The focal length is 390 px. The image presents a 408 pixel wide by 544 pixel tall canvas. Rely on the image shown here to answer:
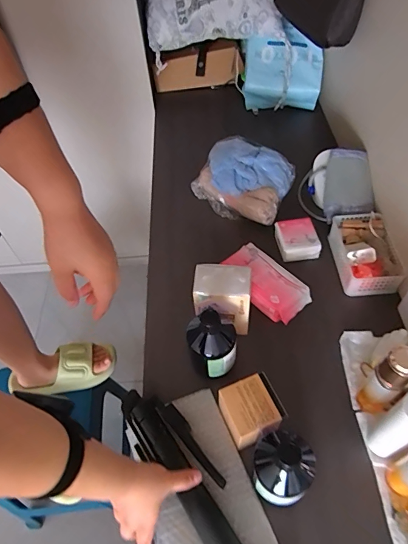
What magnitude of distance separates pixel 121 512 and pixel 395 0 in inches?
39.74

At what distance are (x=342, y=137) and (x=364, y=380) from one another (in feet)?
2.169

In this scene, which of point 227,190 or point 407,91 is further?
point 407,91

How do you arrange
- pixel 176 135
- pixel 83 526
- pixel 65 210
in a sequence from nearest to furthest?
pixel 65 210, pixel 176 135, pixel 83 526

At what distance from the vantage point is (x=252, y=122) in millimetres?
1182

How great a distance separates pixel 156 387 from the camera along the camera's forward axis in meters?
0.649

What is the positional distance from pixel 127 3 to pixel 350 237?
822mm

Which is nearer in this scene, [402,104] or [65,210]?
[65,210]

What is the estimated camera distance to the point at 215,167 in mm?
843

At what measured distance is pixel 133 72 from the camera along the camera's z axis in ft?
3.675

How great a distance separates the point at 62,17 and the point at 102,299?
1032mm

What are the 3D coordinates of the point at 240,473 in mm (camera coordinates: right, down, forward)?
(53, 293, 569)

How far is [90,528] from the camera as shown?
4.702 ft

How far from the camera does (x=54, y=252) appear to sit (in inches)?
16.46

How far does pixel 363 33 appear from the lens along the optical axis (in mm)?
902

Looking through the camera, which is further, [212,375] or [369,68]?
[369,68]

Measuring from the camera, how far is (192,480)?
0.507 metres

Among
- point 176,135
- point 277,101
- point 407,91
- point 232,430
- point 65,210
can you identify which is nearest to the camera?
point 65,210

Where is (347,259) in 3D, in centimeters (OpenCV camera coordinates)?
(26.6, -2.3, 72.6)

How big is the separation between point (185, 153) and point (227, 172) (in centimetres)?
41.0

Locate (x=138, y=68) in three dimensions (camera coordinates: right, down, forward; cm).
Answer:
(-18.5, -57.5, 111.0)

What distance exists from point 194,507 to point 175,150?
37.83 inches

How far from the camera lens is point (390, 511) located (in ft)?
1.756
